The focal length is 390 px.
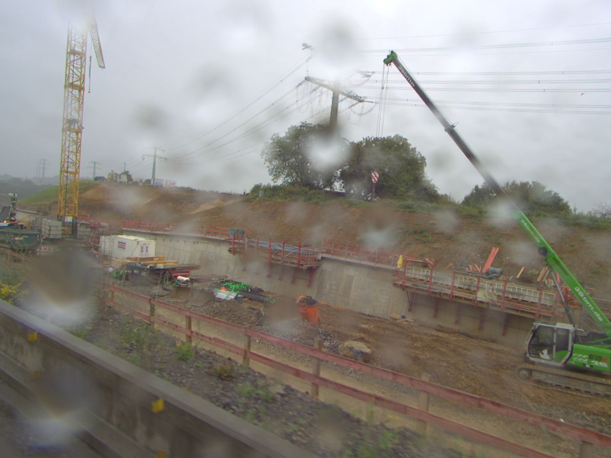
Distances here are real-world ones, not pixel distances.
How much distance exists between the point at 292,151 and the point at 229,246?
28810 mm

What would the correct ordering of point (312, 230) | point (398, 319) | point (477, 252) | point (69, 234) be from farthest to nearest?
point (69, 234)
point (312, 230)
point (477, 252)
point (398, 319)

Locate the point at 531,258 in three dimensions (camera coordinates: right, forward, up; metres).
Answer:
(18.63, 30.94, -2.35)

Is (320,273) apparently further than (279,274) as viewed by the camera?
No

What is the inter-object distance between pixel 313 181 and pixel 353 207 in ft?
79.1

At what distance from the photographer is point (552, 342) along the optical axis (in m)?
18.0

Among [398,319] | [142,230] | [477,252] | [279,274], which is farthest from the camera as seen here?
[142,230]

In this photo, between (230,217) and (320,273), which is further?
(230,217)

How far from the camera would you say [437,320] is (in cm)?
2972

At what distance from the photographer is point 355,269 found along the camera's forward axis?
35.3 m

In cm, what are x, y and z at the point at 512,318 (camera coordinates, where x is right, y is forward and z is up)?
(1455, 2647, -605)

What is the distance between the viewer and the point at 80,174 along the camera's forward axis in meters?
50.8

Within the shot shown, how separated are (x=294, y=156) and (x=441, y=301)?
45.4m

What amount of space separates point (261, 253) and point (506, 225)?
2420 centimetres

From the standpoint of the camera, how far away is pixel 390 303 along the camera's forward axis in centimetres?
3236

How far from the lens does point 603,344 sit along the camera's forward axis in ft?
53.6

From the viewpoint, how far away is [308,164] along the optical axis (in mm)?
72680

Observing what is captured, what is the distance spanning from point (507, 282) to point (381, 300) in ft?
36.1

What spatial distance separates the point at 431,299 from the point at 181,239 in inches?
1388

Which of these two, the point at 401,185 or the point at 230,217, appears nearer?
the point at 230,217

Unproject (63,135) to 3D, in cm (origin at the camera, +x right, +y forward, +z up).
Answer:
(-2924, 5072, 1088)

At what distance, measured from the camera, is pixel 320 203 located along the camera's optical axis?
52.8m

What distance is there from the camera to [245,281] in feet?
144
